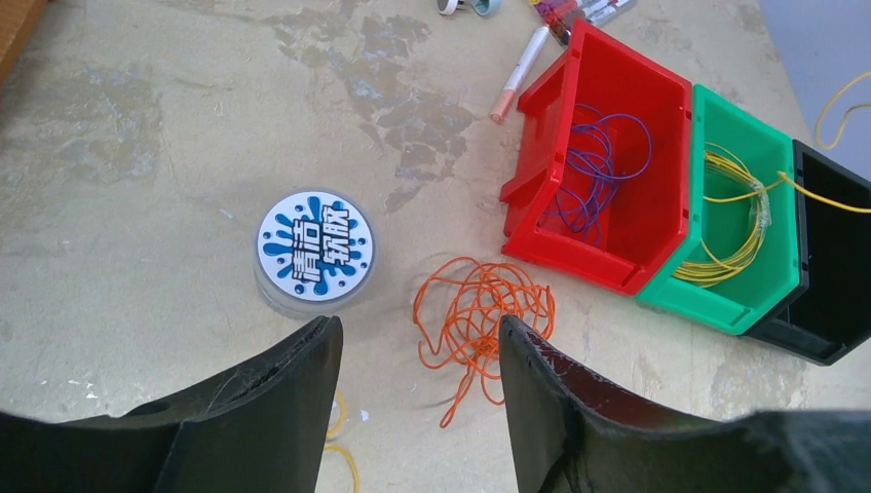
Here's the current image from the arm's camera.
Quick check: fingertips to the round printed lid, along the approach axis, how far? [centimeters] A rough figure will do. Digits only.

8

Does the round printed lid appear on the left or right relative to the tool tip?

left

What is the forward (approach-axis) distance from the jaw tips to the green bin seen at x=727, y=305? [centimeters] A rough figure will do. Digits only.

13

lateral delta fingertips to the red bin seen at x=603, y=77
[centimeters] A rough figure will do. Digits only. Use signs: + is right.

14

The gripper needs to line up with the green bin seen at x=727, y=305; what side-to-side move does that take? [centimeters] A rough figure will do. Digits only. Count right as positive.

25

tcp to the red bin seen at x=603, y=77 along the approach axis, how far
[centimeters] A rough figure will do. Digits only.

27

